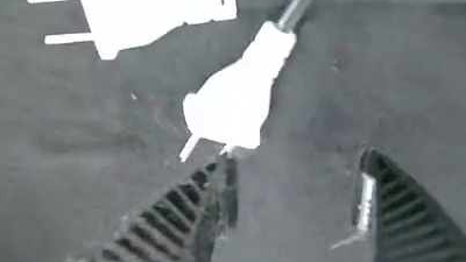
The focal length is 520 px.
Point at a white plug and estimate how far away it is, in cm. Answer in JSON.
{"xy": [227, 111], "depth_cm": 16.9}
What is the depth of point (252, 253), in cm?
22.2
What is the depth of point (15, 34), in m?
0.152
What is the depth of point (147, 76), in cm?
16.3
